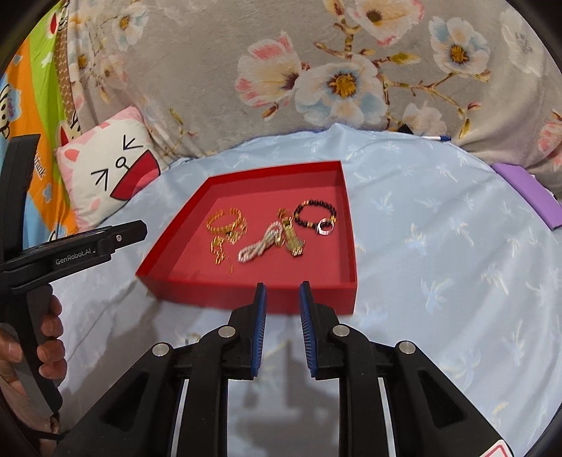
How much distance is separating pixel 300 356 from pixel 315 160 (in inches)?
14.20

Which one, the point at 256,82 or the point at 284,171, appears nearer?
the point at 284,171

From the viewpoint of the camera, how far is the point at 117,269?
307 millimetres

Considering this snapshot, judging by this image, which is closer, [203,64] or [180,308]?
[180,308]

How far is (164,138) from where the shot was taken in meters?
0.606

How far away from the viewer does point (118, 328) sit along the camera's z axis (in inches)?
8.35

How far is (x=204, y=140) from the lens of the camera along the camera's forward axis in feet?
1.944

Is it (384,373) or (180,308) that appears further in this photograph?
(180,308)

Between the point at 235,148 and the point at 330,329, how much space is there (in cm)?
60.7

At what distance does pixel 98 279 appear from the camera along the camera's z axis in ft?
0.972

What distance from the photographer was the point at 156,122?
0.561 meters

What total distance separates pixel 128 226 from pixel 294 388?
0.193m

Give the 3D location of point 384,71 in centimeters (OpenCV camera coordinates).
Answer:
(22.8, -36.7, 34.1)

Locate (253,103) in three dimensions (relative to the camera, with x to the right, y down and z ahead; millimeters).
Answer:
(-74, -342, 484)

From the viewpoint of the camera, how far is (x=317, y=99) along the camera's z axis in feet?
1.466

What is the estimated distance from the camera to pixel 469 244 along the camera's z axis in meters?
0.209

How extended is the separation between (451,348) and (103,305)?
0.450m
